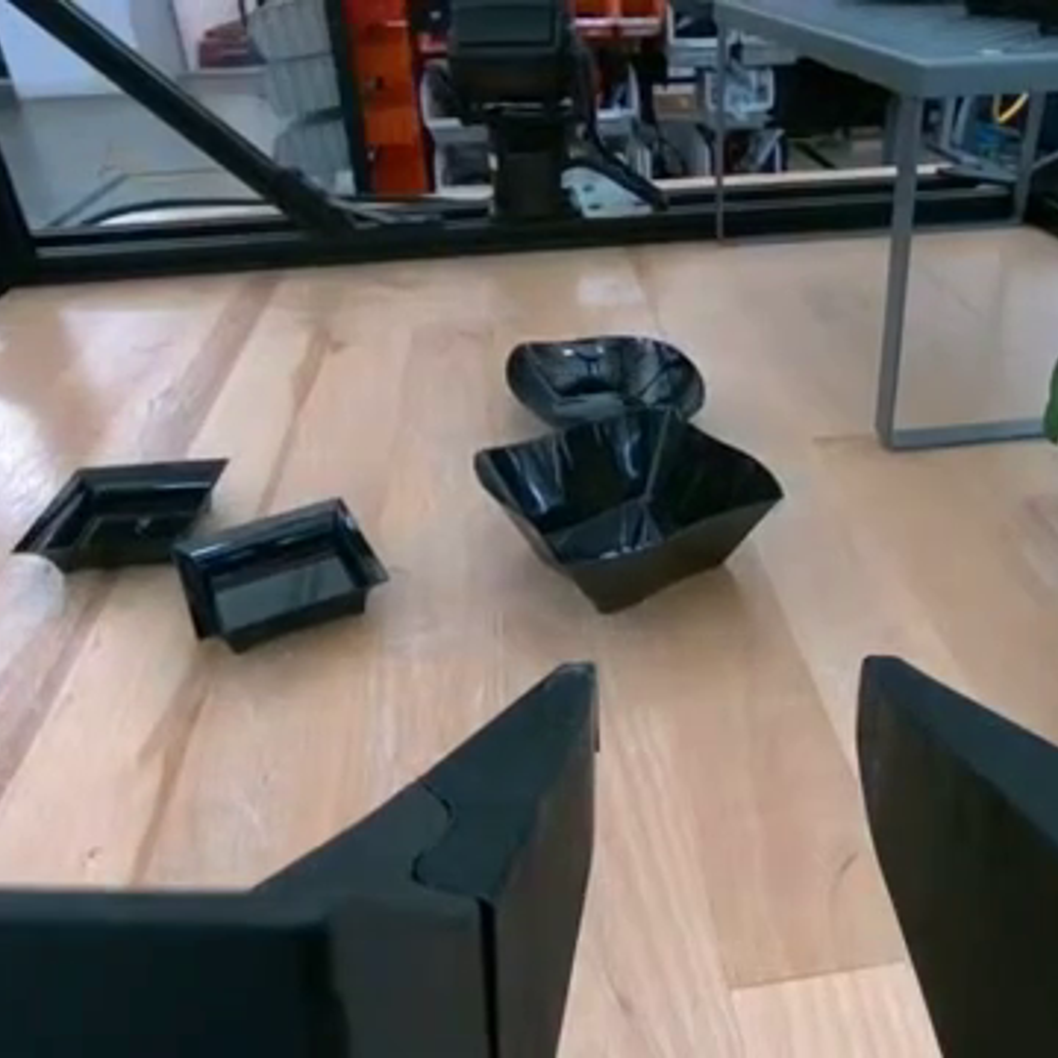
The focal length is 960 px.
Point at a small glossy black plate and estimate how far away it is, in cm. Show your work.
Location: (280, 574)
Edges: (190, 602), (371, 551)
Span in pixels = √((371 − 190)² + (602 − 551)²) = 188 px
Actual span ≈ 6.1 cm
Depth = focal length × actual span ÷ span in pixels = 960 × 6.1 ÷ 188 = 31.1 cm
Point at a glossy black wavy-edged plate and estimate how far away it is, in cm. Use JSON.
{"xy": [633, 498], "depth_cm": 37.3}
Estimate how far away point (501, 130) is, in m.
0.642
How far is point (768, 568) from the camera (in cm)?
34.6
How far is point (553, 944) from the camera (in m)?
0.079
